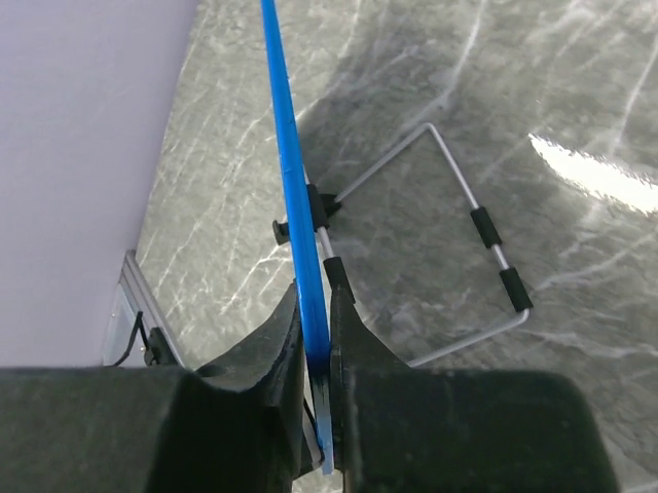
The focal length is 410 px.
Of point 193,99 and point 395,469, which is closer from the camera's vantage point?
point 395,469

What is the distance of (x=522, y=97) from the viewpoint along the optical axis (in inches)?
9.74

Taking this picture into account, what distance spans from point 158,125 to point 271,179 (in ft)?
1.128

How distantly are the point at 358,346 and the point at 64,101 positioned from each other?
2.175 feet

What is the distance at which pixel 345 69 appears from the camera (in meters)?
0.357

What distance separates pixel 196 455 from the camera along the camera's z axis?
3.8 centimetres

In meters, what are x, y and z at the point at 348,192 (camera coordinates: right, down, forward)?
(0.009, -0.045, 0.351)

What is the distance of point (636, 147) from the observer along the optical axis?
0.674 feet

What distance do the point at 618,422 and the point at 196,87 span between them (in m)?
0.590

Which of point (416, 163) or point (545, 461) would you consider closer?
point (545, 461)

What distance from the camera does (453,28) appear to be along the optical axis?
0.282 metres

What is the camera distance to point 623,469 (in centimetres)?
20.5

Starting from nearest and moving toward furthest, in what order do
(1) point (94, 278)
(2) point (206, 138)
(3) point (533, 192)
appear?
(3) point (533, 192)
(2) point (206, 138)
(1) point (94, 278)

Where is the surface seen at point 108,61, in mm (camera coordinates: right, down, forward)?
(-329, -264, 574)

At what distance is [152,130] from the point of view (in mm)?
659

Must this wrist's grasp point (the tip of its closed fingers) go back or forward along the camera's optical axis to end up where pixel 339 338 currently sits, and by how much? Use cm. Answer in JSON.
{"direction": "back", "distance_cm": 5.6}

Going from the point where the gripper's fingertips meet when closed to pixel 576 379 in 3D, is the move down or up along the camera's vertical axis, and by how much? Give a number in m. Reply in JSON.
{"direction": "down", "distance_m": 0.056}

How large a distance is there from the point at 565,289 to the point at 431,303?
3.52 inches

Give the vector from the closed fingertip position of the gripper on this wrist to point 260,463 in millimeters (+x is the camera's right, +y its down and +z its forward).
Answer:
(-6, 15, -88)

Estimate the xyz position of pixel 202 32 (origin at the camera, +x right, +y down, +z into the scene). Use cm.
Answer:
(-19.0, -29.9, 56.2)

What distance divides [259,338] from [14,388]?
62 millimetres

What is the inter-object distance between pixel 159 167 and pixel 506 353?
59.9 cm

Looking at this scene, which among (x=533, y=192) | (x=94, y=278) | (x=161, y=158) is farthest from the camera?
(x=94, y=278)

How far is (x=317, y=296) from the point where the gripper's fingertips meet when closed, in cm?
3.9

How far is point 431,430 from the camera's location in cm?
3.0

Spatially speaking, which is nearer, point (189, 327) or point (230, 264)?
point (230, 264)

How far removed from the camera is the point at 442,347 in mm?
281
